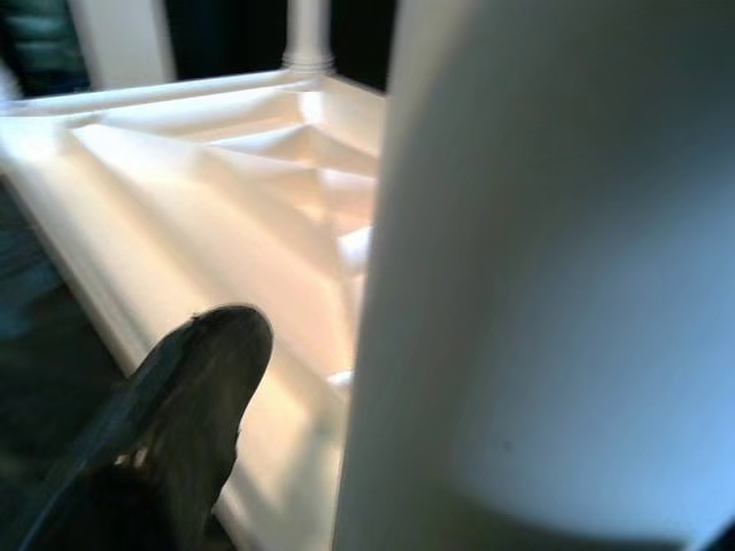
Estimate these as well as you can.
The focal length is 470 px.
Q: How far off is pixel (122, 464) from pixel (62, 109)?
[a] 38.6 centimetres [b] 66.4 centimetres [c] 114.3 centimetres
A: [a]
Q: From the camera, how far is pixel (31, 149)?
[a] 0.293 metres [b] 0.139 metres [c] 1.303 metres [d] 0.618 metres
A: [a]
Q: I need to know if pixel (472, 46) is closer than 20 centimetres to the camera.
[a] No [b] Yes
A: [b]
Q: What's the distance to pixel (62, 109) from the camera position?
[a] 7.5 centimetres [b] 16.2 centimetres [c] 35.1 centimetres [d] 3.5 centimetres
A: [c]
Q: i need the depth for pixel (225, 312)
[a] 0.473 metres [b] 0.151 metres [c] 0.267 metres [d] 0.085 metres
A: [d]
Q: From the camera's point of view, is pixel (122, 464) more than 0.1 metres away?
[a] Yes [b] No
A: [b]
